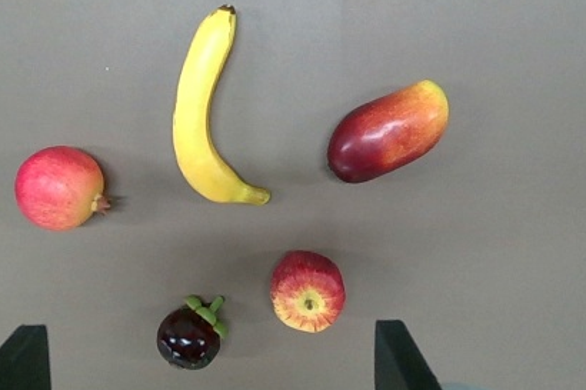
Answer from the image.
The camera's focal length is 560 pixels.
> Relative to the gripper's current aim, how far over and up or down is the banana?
left by 3.2 cm, then up by 4.3 cm
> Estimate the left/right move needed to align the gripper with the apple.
right by 5.9 cm
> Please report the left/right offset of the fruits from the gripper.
left by 4.7 cm
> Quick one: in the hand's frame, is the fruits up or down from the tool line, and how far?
down by 16.8 cm
